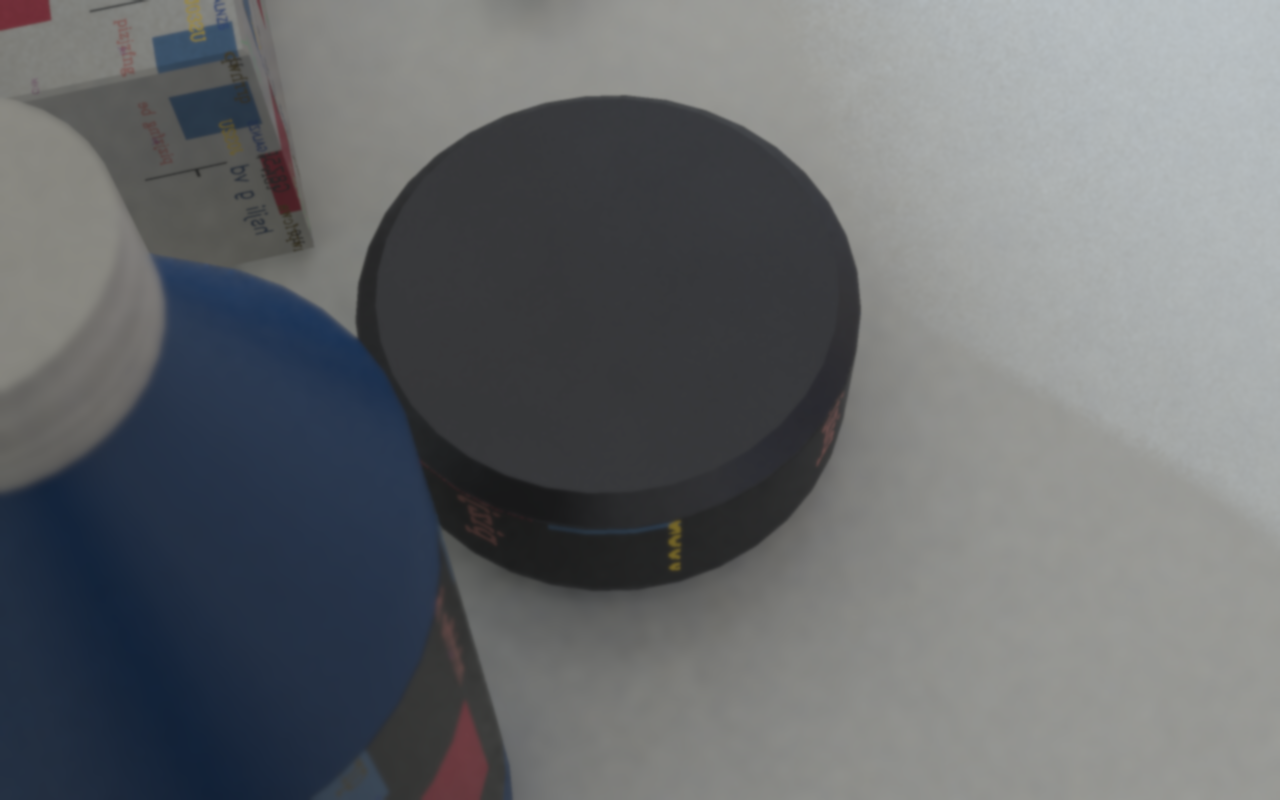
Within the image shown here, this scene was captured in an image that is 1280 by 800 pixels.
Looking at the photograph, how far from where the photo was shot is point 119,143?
0.938ft

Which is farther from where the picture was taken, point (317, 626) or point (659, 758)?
point (659, 758)

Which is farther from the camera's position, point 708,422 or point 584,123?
point 584,123

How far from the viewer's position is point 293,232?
32.0 centimetres

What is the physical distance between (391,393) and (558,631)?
0.385 feet

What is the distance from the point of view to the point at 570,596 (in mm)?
292

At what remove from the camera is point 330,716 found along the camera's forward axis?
166 mm

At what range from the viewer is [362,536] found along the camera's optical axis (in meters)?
0.165

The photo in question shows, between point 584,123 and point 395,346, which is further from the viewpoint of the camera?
point 584,123

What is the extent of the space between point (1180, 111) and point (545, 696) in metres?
0.174

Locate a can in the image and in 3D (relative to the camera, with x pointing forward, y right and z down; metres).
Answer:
(613, 338), at (0.276, -0.004, -0.010)

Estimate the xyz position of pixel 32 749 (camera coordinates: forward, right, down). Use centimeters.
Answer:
(15.4, -5.5, 3.2)

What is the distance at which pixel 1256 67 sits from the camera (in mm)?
344

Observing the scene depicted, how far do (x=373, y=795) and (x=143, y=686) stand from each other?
45 mm

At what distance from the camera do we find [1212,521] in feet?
0.973

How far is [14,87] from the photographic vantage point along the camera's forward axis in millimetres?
272

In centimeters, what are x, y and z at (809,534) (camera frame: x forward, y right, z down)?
(29.7, 3.0, 2.4)

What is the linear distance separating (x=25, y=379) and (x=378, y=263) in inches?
6.33
